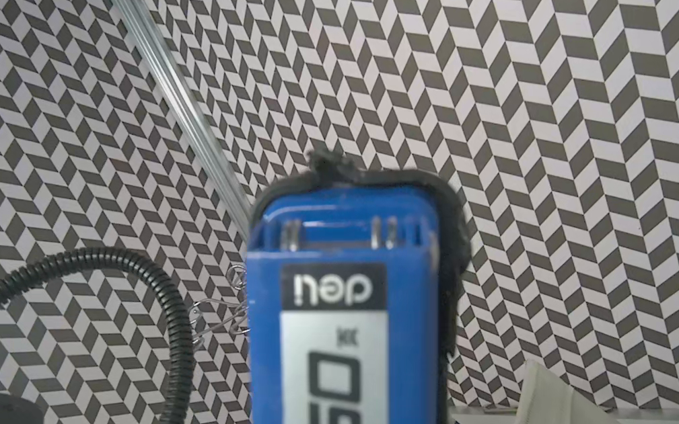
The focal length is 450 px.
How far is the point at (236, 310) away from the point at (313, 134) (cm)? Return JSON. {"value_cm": 32.1}
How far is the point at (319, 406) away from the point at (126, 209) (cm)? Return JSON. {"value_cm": 69.2}
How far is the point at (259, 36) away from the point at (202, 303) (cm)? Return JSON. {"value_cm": 38.8}
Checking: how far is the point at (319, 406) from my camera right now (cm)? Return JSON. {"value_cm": 5.3}
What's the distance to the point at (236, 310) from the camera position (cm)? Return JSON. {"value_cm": 77.9}
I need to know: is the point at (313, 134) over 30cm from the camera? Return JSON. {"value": true}
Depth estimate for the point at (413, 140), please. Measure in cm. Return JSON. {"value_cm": 58.4}
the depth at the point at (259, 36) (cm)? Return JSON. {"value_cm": 65.0}
